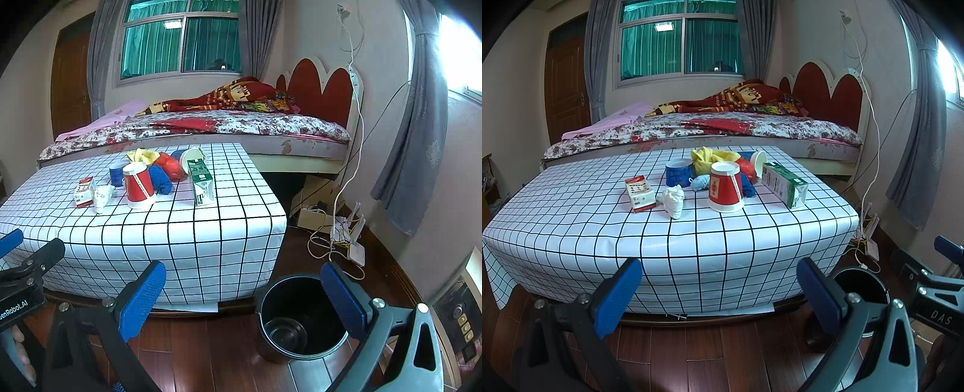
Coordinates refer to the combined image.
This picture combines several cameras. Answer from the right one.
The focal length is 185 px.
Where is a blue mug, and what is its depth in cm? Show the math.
Location: (680, 176)
Edge pixels: (664, 172), (694, 172)
Span in the image = 694 - 664 = 30 px
True span ≈ 6.9 cm
Distance = focal length * true span / span in the image = 185 * 6.9 / 30 = 42.5 cm
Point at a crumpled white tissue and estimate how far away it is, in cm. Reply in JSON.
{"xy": [673, 200], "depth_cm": 31.4}
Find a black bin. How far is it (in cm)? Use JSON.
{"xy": [862, 290], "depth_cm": 41.8}
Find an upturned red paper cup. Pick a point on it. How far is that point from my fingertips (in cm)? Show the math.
Where the fingertips would meet: at (717, 254), depth ≈ 13.1 cm
Upturned red paper cup: at (726, 189), depth ≈ 32.6 cm
Forward = object depth - fingertip depth = 32.6 - 13.1 = 19.5 cm
Right of the fingertips ≈ 1.7 cm
Down from the fingertips ≈ -6.4 cm
Straight-line distance = sqrt(forward^2 + right^2 + down^2) = sqrt(19.5^2 + 1.7^2 + (-6.4)^2) = 20.6 cm
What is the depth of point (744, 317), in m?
0.480
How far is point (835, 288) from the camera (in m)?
0.070
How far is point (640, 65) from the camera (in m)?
1.621
